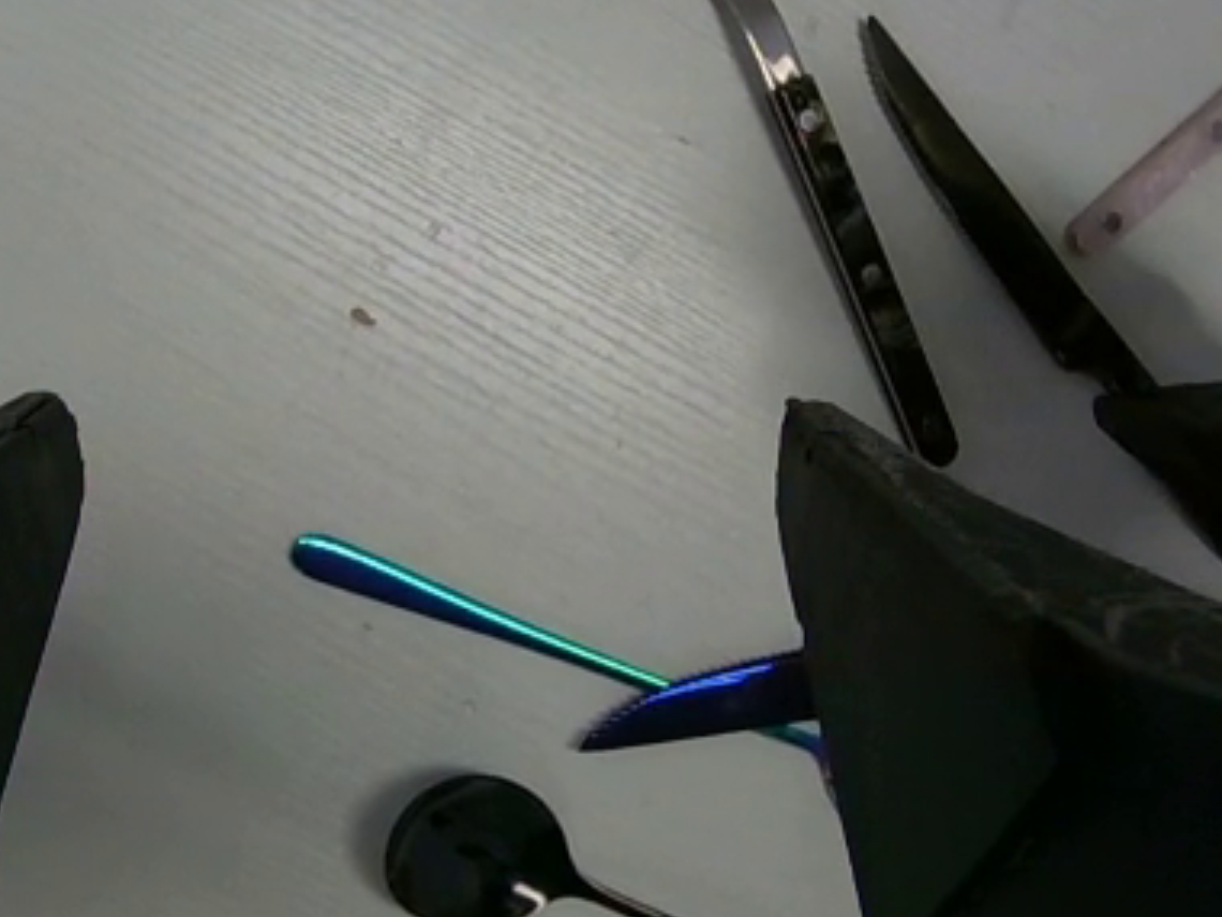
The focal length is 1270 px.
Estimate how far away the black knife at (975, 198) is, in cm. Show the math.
Physical size ≈ 12.6 cm
Edges: (863, 49), (1119, 391)
Size in pixels = √((1119 - 863)² + (391 - 49)²) = 427 px
Distance from the camera = focal length × physical size / size in pixels = 1270 × 12.6 / 427 = 37.5 cm
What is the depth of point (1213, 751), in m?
0.060
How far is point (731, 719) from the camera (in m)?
0.338
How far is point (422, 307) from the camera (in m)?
0.334
